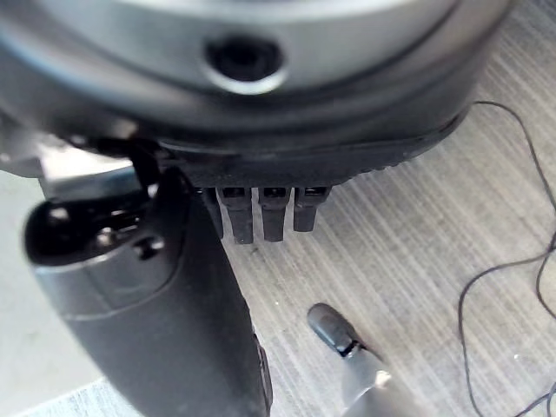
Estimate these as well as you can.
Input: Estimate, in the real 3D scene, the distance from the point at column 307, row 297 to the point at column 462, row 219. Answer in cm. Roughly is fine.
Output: 40 cm
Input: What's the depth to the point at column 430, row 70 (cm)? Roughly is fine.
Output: 5 cm
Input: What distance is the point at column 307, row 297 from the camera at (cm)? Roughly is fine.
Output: 61 cm
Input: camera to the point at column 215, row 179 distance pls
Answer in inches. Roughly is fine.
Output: 3 in
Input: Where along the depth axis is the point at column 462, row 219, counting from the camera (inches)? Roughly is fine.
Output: 24 in
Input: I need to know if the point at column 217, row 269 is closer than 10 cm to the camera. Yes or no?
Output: yes
